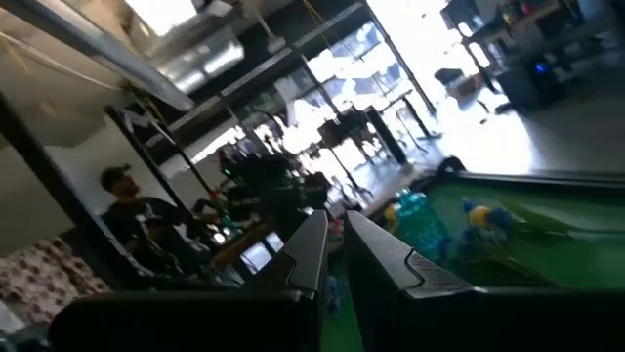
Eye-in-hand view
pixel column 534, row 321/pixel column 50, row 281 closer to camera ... Pixel column 534, row 321
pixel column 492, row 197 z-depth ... 56 cm
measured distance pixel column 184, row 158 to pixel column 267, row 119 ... 167 cm
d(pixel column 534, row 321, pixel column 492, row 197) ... 60 cm
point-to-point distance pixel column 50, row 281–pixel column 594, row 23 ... 518 cm
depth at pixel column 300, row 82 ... 411 cm
